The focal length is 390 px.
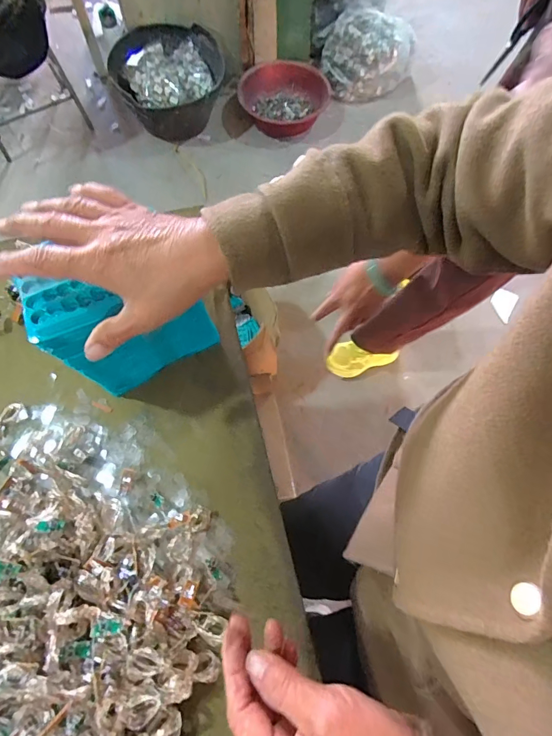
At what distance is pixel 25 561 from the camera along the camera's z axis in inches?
11.73

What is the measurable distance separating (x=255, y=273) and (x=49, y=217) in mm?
153

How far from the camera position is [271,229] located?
26.9 cm

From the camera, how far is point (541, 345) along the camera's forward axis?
17.4 cm

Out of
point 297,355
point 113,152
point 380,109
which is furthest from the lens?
point 380,109

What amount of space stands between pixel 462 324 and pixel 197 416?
99.3 cm

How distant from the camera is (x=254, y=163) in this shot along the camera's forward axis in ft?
4.99

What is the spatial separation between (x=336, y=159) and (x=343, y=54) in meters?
1.68

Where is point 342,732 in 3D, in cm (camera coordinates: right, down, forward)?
(3.7, 20.1, 21.4)

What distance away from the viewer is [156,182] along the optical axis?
59.78 inches

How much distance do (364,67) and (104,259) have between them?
1785 mm

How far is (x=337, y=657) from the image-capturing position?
1.611 feet

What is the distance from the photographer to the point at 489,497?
19.6cm

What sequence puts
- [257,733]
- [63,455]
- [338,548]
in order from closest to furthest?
[257,733] < [63,455] < [338,548]

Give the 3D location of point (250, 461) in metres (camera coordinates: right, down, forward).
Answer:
(-0.026, 0.095, 0.394)

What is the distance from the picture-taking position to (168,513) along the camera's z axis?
0.37 m

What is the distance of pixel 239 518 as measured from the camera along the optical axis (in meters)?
0.37

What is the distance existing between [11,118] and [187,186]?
69.9 cm

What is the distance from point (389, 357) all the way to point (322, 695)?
1.01 metres

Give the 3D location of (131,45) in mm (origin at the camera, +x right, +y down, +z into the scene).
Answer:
(-522, -1166, 1397)

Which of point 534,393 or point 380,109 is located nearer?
point 534,393

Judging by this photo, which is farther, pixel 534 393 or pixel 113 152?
pixel 113 152

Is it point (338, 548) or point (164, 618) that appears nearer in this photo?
point (164, 618)
